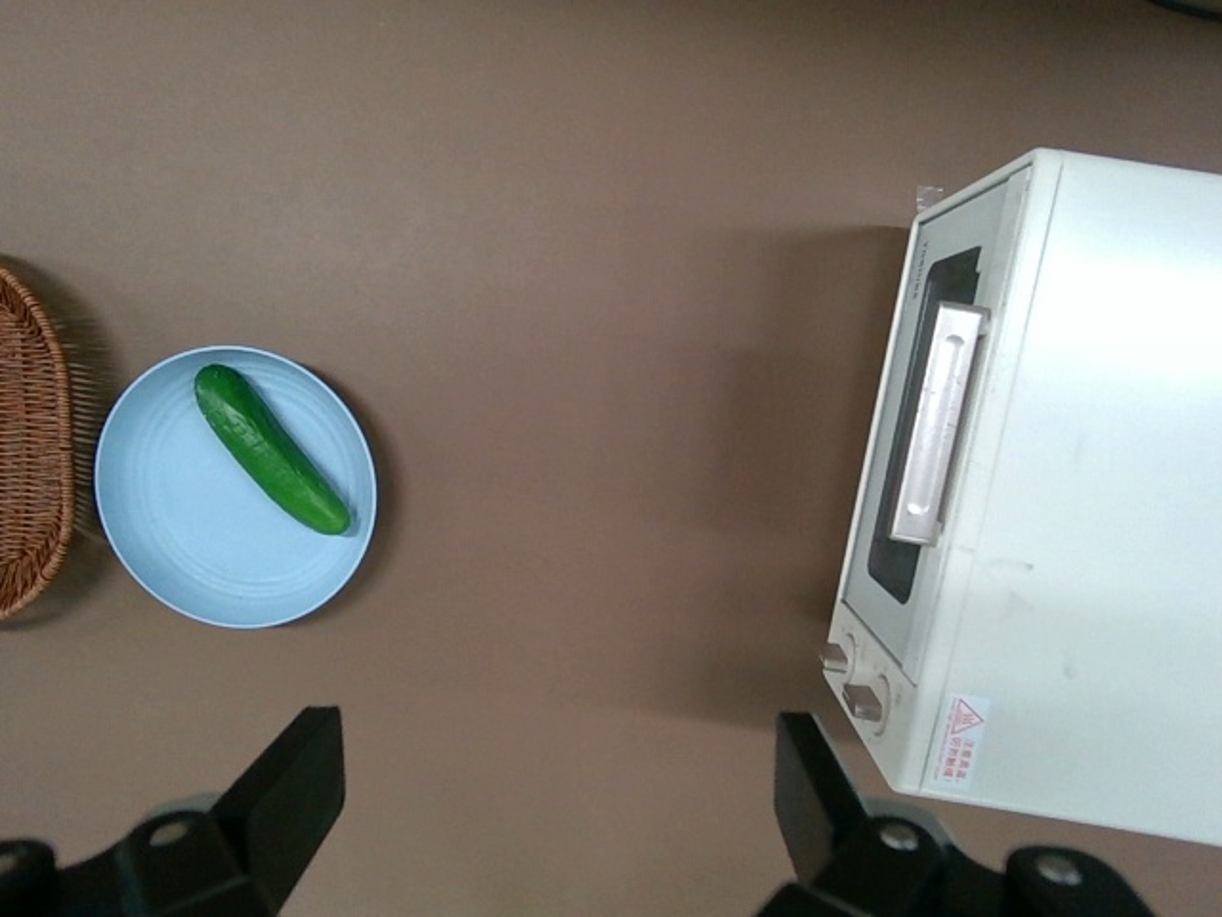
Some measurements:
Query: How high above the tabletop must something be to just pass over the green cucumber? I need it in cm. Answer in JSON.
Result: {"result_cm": 4.0}
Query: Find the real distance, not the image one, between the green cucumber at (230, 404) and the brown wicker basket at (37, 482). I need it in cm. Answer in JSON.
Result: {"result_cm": 19.5}
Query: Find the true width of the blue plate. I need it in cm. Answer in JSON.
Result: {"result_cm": 22.6}
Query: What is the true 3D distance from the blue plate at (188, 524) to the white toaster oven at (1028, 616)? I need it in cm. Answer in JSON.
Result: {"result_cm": 61.8}
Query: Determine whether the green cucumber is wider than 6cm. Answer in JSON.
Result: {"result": false}
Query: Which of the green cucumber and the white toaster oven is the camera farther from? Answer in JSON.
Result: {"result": "green cucumber"}
